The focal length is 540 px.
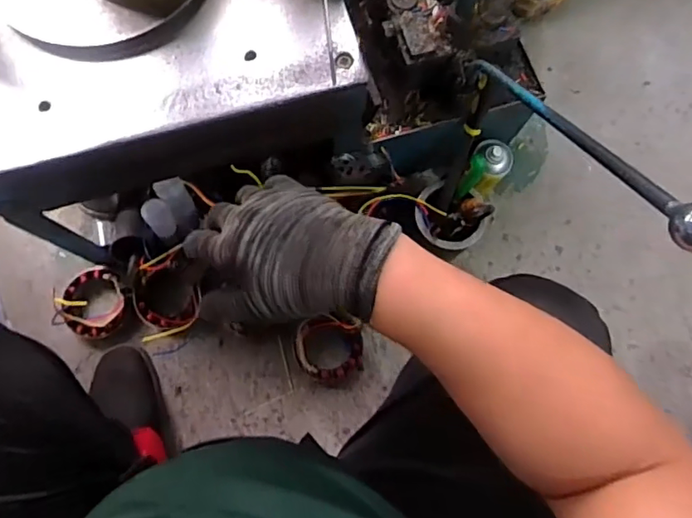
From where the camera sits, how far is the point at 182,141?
2.774 ft

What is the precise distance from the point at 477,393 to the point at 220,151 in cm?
60.7

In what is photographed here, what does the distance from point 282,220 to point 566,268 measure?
73.5 cm

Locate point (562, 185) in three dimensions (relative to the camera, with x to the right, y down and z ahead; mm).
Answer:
(400, -141, 1009)

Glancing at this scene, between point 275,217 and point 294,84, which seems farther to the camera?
point 294,84

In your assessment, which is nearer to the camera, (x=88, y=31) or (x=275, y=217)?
(x=275, y=217)

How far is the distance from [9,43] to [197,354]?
1.820 ft

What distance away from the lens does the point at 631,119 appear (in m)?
1.020

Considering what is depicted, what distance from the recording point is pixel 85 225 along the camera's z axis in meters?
0.972

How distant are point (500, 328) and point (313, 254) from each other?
5.43 inches

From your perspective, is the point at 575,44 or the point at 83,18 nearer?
the point at 83,18

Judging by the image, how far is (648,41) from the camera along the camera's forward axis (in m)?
1.134

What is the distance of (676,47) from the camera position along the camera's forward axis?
44.48 inches

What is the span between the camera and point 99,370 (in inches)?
34.92

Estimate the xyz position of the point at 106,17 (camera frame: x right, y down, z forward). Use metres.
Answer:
(-0.262, -0.264, 0.561)

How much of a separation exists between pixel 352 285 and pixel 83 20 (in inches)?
18.02

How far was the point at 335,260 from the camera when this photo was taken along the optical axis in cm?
35.5

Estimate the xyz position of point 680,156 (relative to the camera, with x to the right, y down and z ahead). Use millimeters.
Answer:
(652, -206, 1064)

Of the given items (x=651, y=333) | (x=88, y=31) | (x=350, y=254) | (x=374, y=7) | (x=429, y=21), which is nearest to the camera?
(x=350, y=254)

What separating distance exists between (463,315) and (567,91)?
2.815 feet

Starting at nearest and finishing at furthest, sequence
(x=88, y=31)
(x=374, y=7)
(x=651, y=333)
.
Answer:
(x=88, y=31) < (x=374, y=7) < (x=651, y=333)

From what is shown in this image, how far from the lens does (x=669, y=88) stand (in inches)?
43.17

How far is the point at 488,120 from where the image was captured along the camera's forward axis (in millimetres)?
892
